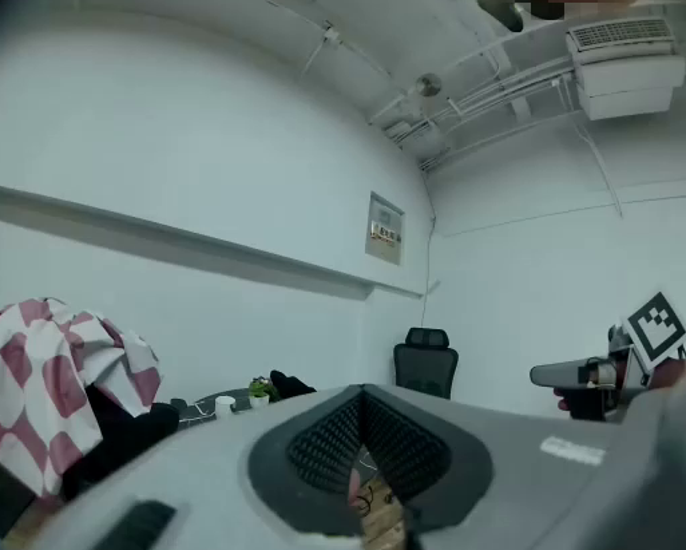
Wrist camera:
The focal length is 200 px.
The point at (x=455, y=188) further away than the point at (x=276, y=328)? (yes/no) yes
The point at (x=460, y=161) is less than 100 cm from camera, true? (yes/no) no
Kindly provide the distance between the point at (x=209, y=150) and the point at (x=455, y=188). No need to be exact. 217 cm
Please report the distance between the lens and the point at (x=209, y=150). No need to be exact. 88 cm
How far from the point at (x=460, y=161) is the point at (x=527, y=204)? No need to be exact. 91 cm
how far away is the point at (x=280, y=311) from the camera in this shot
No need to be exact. 121 cm
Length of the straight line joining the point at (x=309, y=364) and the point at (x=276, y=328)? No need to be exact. 35 cm
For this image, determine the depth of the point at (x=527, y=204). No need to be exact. 131 cm
